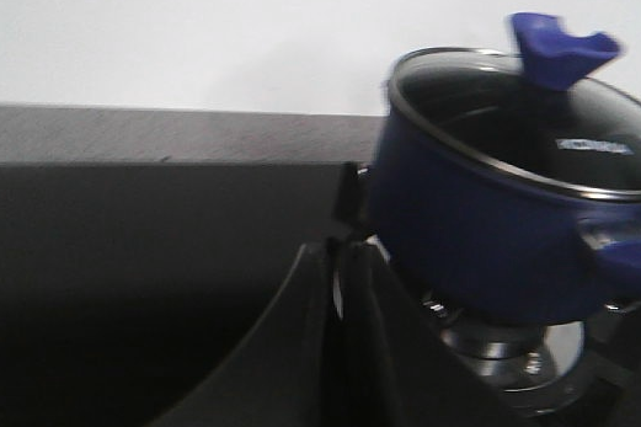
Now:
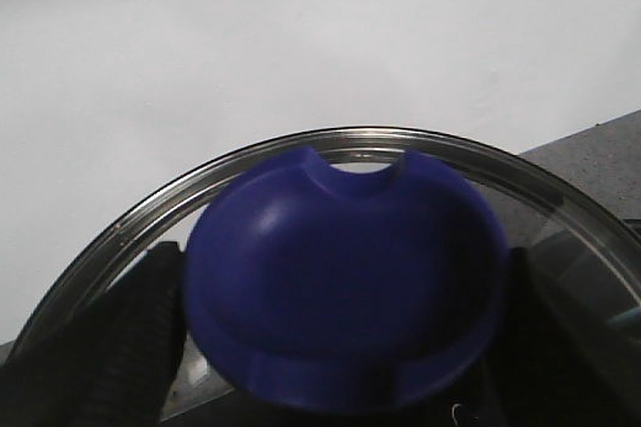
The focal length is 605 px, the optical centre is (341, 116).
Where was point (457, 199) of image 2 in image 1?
moved
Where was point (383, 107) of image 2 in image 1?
[373, 25]
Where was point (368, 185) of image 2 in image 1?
moved
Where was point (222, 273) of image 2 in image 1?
moved
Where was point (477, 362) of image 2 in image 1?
on the gripper
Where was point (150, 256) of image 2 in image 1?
on the gripper
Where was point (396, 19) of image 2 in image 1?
out of view
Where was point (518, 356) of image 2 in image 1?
on the gripper
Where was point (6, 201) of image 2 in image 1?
out of view
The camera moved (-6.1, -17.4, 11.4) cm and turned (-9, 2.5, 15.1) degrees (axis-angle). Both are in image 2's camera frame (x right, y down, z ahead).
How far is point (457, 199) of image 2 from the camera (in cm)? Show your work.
In image 1: it moved, so can't triangulate
Depth ≈ 12.2 cm
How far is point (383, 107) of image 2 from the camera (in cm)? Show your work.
In image 1: (373, 25)
Lens distortion: small
With the camera's turn undone = (373, 25) rotated by (9, -2.5, -15.1) degrees = (309, -76)
Parallax in y = -76 − 107 = -183 px
Pixels from centre = -76 − 116 = -192 px
Depth = (focal length × move down − pixels from centre × move ahead) ÷ parallax = (605 × (-17.4) − (-192) × 11.4) ÷ (-183) = (-10527 − (-2188.8)) ÷ (-183) = -8338.2 ÷ (-183) = 45.6 cm
